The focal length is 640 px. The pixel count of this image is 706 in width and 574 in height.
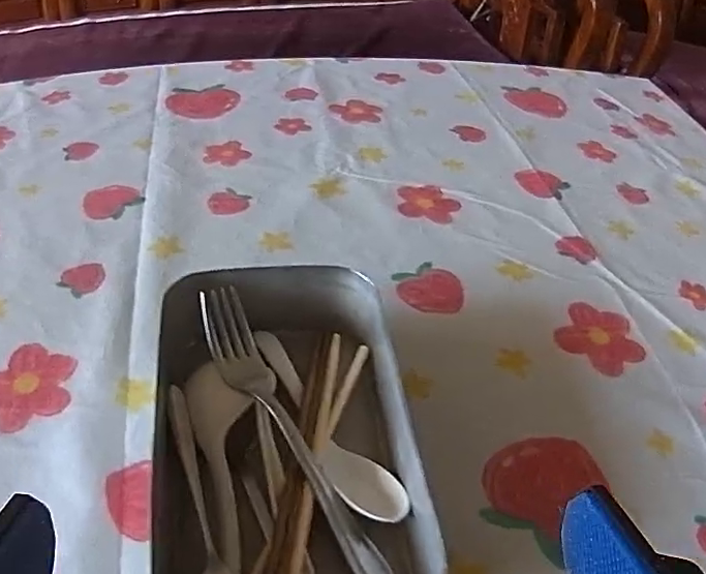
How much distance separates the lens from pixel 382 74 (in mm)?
723

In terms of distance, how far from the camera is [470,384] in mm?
388

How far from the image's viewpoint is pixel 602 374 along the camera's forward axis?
0.40 metres

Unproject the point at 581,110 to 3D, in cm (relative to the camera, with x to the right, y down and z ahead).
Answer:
(27.8, -21.5, 71.6)

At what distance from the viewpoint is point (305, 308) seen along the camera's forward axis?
0.39 meters

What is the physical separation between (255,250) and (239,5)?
968mm

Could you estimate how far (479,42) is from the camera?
3.716ft

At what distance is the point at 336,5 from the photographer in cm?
125.0

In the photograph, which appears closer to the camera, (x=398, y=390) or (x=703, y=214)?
(x=398, y=390)

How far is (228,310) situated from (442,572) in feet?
0.63

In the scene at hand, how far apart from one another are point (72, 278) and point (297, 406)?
200 mm

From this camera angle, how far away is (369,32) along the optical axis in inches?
44.50

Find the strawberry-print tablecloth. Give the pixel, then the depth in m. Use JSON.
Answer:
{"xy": [518, 192], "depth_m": 0.556}

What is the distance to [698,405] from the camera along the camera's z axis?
1.273ft

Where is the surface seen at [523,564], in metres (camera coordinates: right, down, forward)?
(0.090, 0.142, 0.299)

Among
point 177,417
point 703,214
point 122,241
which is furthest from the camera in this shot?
point 703,214

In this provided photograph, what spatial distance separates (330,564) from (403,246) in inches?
10.18

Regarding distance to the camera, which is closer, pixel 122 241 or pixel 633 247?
pixel 122 241

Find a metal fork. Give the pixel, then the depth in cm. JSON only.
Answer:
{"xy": [233, 338], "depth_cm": 35.1}

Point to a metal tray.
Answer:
(373,364)
